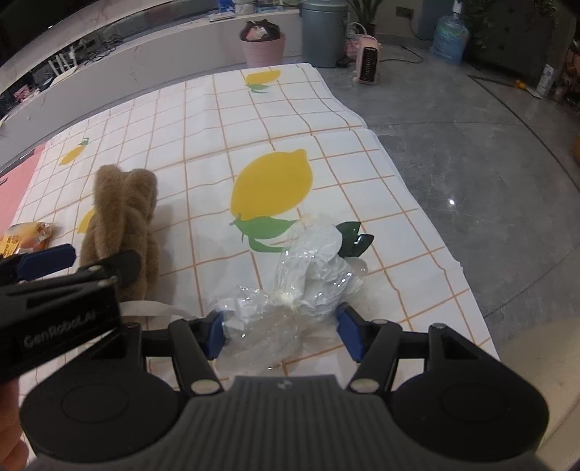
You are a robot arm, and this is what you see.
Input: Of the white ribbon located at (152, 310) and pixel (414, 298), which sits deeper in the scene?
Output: pixel (414, 298)
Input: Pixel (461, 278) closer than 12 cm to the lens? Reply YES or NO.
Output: NO.
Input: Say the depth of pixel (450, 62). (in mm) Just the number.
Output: 1483
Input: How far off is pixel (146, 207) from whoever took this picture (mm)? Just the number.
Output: 175
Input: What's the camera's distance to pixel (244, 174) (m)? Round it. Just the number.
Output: 0.26
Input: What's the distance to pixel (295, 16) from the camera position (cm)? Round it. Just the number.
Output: 110
